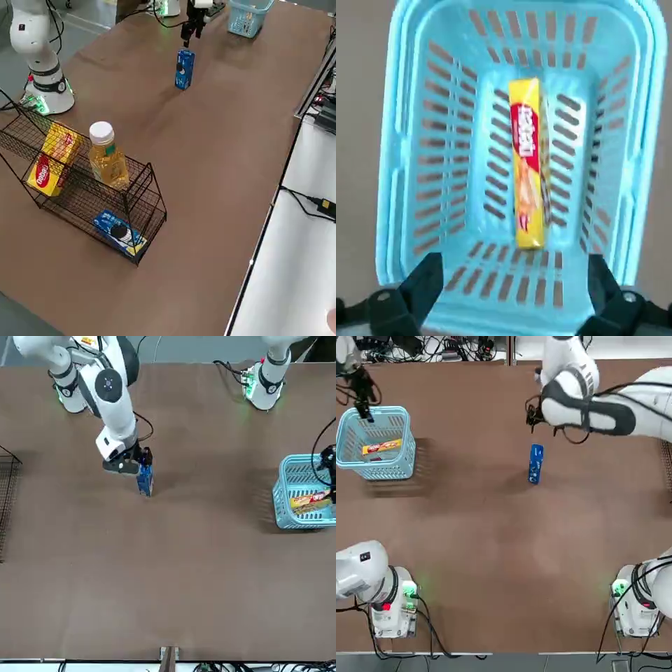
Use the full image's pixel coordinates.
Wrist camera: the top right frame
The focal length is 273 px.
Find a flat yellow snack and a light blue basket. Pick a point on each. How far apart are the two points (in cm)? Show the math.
Flat yellow snack: at (526, 171), depth ≈ 31.2 cm
Light blue basket: at (411, 140), depth ≈ 25.6 cm
Gap across the image ≈ 11.2 cm
Depth gap = 31.2 - 25.6 = 5.6 cm
Straight-line distance = √(gap across the image² + depth gap²) = √(11.2² + 5.6²) = 12.5 cm
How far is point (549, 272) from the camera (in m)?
0.33
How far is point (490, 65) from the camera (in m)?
0.39
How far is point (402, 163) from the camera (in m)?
0.25
